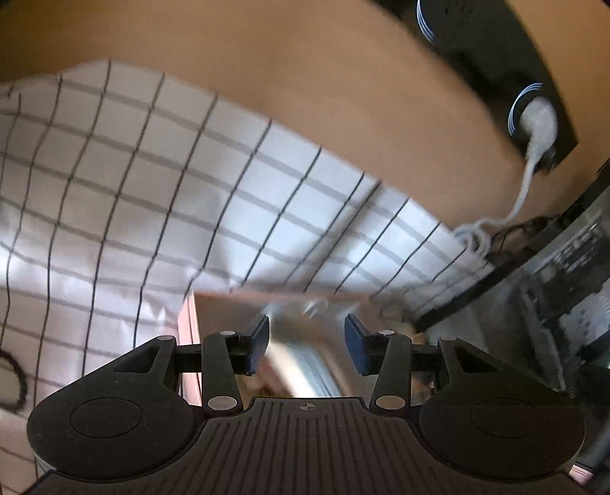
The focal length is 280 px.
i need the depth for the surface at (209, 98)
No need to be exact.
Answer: 0.17 m
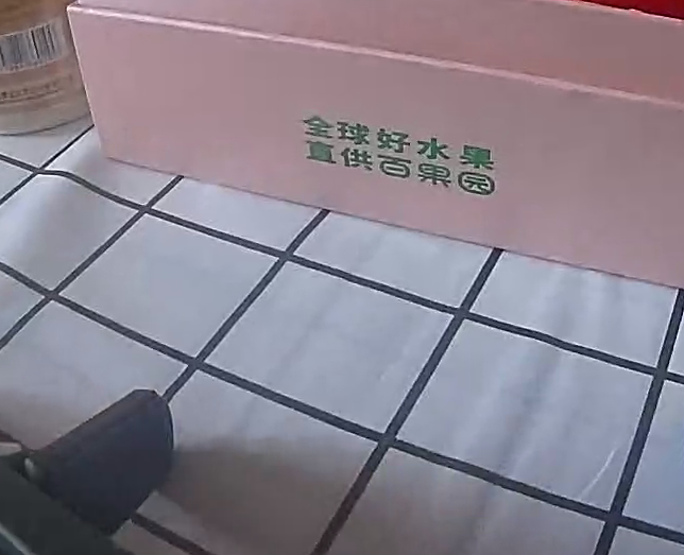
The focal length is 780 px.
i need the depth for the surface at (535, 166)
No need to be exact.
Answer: 0.17 m
